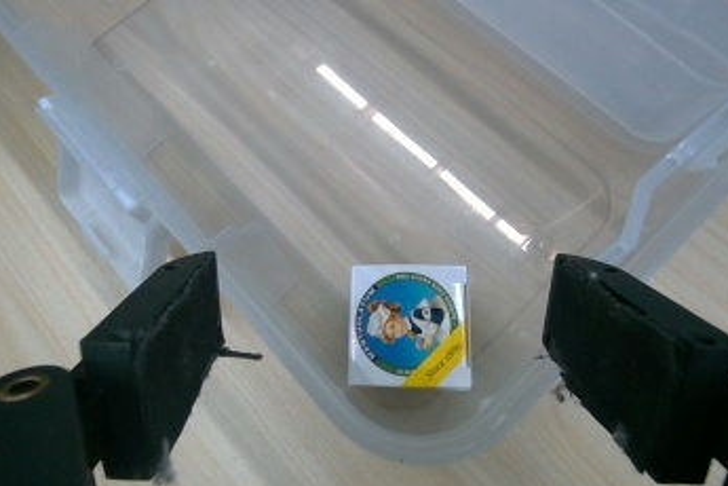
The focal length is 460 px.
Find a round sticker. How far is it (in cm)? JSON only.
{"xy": [408, 315], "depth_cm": 17.1}
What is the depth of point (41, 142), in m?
0.28
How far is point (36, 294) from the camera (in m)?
0.26
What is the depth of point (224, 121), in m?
0.28
